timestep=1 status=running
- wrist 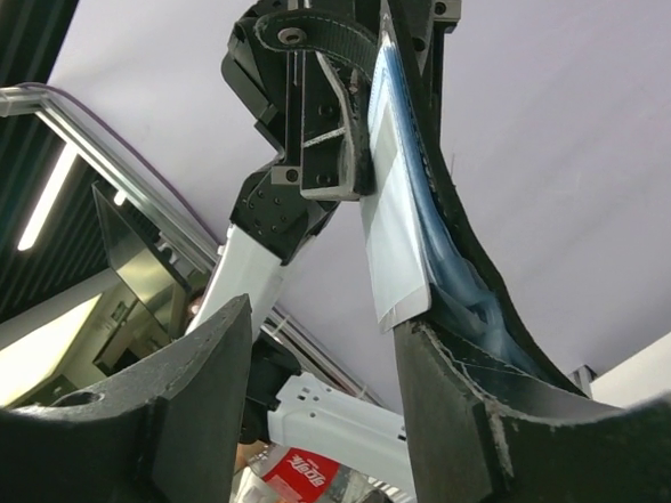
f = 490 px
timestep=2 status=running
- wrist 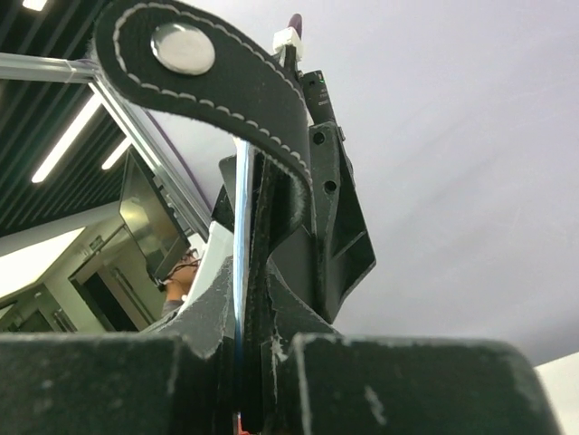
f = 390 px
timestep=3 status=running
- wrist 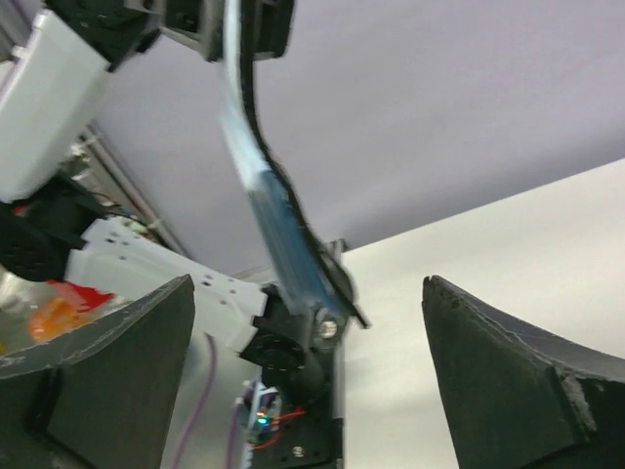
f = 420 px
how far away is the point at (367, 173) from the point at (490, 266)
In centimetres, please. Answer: around 25.0 cm
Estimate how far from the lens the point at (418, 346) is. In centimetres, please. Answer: around 52.4 cm
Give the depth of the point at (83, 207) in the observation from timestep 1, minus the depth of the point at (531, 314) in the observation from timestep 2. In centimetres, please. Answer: 308.1 cm
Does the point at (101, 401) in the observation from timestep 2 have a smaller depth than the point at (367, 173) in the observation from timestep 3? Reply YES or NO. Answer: YES
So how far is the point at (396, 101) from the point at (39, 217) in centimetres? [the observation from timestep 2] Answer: around 438.4 cm
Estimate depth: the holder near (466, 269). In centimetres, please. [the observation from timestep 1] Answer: around 10.4 cm
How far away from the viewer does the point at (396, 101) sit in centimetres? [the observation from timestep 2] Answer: around 64.1 cm
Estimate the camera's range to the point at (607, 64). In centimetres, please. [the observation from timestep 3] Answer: around 58.6 cm
